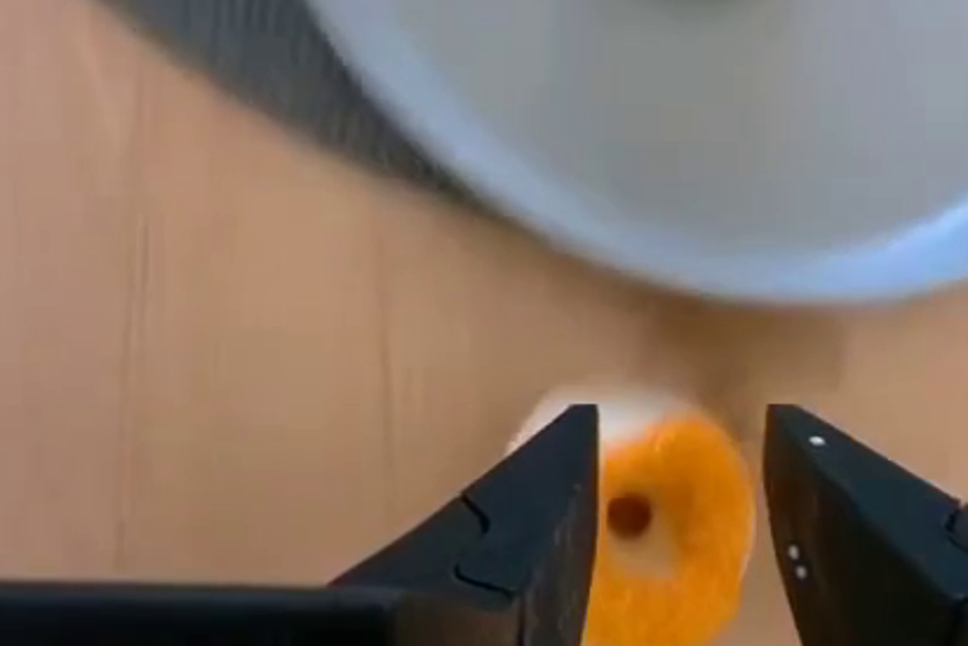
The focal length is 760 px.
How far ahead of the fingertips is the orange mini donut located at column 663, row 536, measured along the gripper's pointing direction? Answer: 1.3 cm
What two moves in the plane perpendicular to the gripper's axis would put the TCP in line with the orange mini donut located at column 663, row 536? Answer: right 0.2 cm, down 2.6 cm
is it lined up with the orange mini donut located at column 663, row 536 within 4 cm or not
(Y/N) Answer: Y
